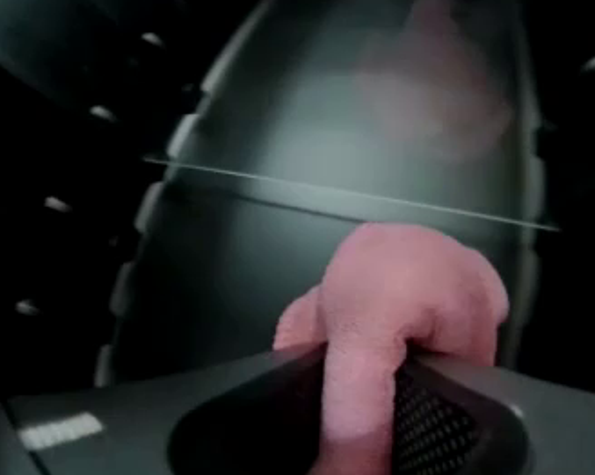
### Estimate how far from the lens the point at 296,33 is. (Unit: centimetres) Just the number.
22.0

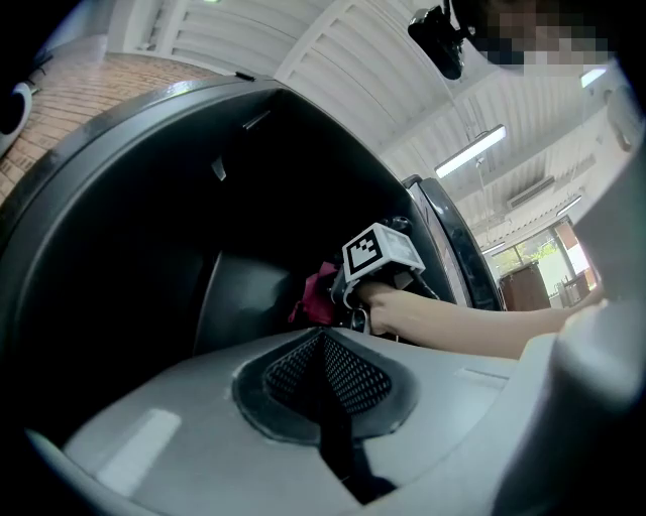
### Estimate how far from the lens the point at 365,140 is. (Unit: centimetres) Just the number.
171.2

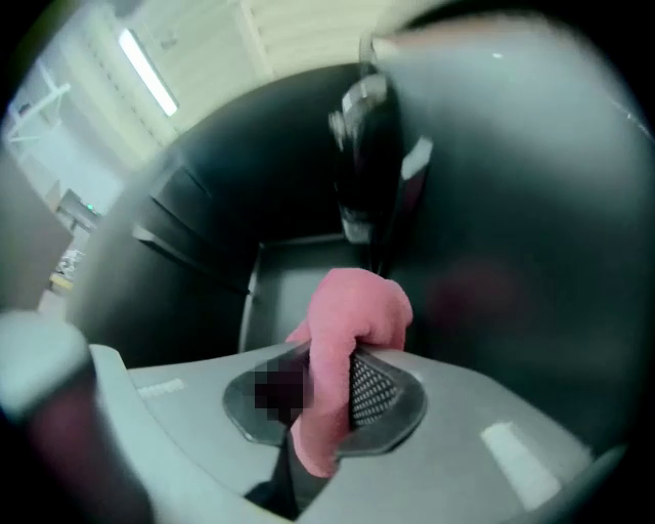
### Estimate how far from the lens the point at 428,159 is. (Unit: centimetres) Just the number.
7.1

